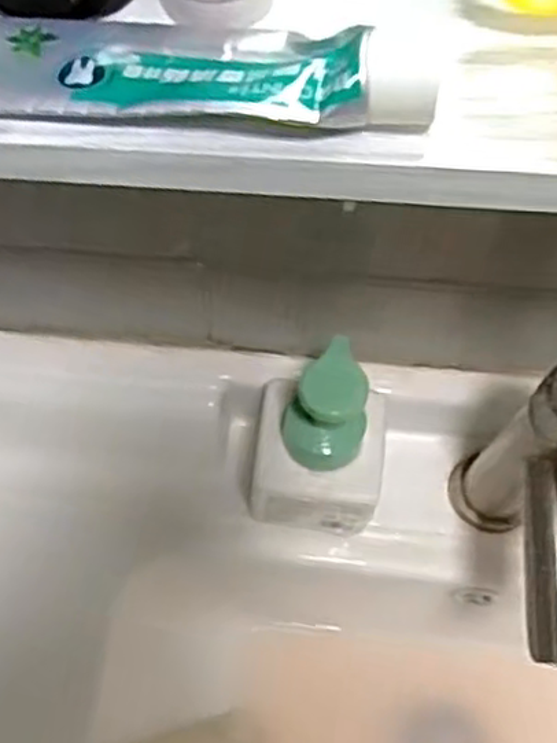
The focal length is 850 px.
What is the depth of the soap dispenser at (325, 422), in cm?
51.1
